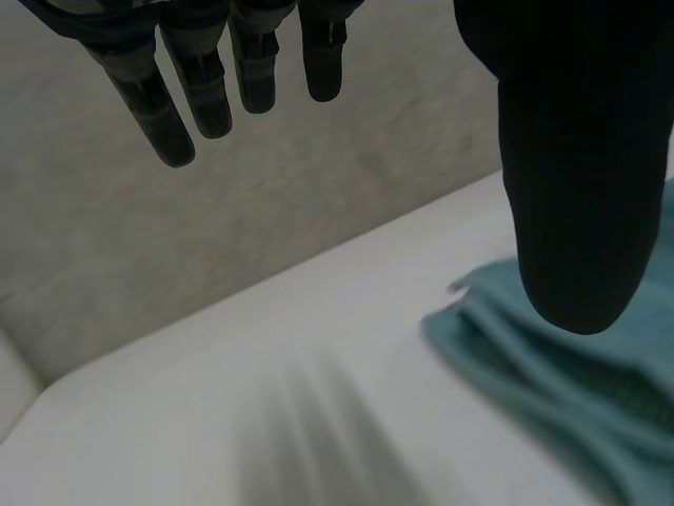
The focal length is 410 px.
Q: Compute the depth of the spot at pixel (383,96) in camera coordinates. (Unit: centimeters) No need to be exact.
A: 67 centimeters
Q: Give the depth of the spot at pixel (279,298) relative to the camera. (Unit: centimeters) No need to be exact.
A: 57 centimeters
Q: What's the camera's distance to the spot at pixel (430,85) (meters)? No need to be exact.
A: 0.69 meters
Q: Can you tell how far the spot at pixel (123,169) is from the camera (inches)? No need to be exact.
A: 23 inches
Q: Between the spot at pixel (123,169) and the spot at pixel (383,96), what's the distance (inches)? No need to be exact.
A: 16 inches
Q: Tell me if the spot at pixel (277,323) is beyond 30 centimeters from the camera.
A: yes
